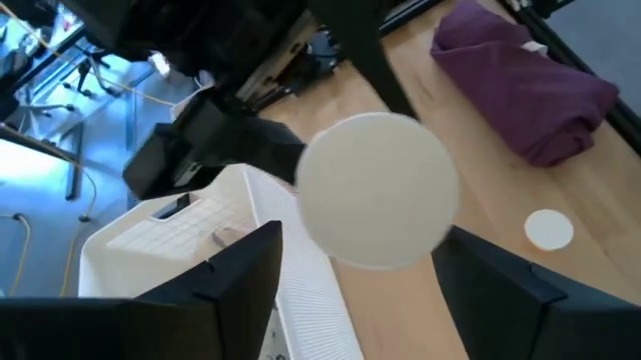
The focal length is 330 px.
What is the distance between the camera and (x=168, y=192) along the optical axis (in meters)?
0.176

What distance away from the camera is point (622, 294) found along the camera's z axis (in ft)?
1.226

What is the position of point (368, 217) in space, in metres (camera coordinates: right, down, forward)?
(0.014, 0.011, 0.102)

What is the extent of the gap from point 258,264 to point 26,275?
3.630m

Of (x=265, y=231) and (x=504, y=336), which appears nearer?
(x=504, y=336)

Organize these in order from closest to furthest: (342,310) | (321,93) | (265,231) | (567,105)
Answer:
(265,231) → (567,105) → (342,310) → (321,93)

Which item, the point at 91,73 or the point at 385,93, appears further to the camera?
the point at 91,73

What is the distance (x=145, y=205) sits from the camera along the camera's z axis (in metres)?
0.457

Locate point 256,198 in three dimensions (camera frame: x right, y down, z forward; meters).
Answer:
(-0.080, 0.019, 0.392)

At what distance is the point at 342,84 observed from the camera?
66.0 centimetres

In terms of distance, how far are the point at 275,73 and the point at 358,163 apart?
0.084 metres

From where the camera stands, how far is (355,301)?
49.9 centimetres

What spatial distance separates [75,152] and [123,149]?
0.747m

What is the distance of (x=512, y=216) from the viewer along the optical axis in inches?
17.62

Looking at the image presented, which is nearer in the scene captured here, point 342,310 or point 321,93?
point 342,310

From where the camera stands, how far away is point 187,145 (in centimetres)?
16.5

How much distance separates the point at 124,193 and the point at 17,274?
1295mm

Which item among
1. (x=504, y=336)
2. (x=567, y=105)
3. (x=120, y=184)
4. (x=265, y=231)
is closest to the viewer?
(x=504, y=336)

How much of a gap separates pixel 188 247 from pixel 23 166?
13.150 ft

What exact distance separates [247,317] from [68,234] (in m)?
3.287

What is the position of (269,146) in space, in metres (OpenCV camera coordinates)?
(-0.026, -0.018, 0.158)

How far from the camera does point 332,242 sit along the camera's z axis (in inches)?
4.04

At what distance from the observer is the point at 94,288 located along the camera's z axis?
1.542ft
